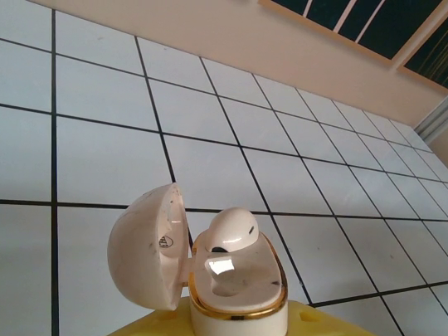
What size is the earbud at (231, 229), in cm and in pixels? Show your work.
Physical size ≈ 1.3 cm
Edge pixels: (208, 229), (258, 229)
Size in pixels = 258 - 208 = 50 px
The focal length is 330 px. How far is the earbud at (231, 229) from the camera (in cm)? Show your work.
Depth = focal length * physical size / size in pixels = 330 * 1.3 / 50 = 8.6 cm
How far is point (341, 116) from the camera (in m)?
0.63
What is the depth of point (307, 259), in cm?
32.3
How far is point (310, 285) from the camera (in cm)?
30.1
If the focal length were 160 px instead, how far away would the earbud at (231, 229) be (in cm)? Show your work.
Depth = focal length * physical size / size in pixels = 160 * 1.3 / 50 = 4.2 cm
